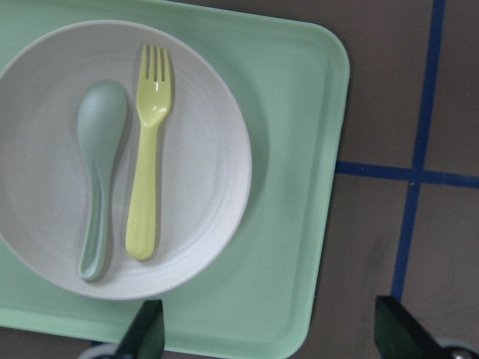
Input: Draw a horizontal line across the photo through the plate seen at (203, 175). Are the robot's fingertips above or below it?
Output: below
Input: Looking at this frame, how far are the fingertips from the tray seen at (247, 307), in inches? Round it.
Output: 4 inches
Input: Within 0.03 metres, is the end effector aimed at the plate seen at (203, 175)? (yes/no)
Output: no
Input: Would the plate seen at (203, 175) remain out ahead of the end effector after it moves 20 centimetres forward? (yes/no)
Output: no
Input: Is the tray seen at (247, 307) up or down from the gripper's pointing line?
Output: down
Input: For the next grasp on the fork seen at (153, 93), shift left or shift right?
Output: left
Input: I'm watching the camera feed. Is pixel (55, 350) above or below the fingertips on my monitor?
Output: below
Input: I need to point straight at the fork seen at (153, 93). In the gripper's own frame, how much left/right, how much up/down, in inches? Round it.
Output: left: 3 inches, up: 4 inches
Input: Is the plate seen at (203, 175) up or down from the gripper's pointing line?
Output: up
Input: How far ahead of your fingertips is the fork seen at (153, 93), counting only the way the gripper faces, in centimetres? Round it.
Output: 9 centimetres
